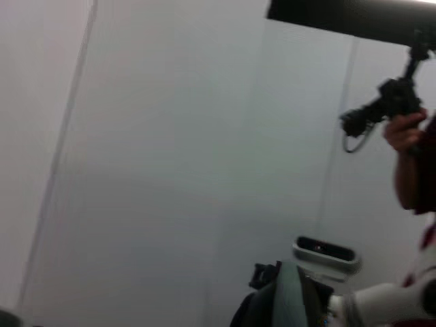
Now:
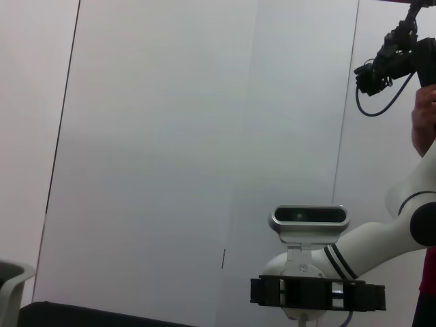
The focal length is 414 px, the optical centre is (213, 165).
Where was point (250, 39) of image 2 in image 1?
[247, 80]
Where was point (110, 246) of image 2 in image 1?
[97, 275]
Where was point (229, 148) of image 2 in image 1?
[221, 183]
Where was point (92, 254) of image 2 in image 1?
[79, 281]
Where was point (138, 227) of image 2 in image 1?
[127, 257]
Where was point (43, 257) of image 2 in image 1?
[31, 282]
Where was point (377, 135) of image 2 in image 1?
[362, 172]
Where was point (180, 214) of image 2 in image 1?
[169, 246]
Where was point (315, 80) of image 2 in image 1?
[305, 116]
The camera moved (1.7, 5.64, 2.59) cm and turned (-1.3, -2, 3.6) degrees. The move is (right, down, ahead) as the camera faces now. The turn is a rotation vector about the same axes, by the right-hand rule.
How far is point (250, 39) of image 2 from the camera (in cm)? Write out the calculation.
Same point in image 1: (247, 80)
Lens distortion: small
Corrected for the turn = (247, 80) rotated by (1.3, 2, -3.6) degrees = (256, 67)
Disparity in y = 67 - 39 = 28 px
Pixels from centre = 67 - 165 = -98 px
Depth = (focal length * move down - pixels from centre * move ahead) / disparity = (414 * 5.64 - (-98) * 2.59) / 28 = (2334.96 - (-253.82)) / 28 = 2588.78 / 28 = 92.5 cm
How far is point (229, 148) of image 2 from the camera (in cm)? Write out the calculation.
Same point in image 1: (221, 183)
Lens distortion: small
Corrected for the turn = (221, 183) rotated by (1.3, 2, -3.6) degrees = (236, 173)
Disparity in y = 173 - 148 = 25 px
Pixels from centre = 173 - 165 = 8 px
Depth = (focal length * move down - pixels from centre * move ahead) / disparity = (414 * 5.64 - 8 * 2.59) / 25 = (2334.96 - 20.72) / 25 = 2314.24 / 25 = 92.6 cm
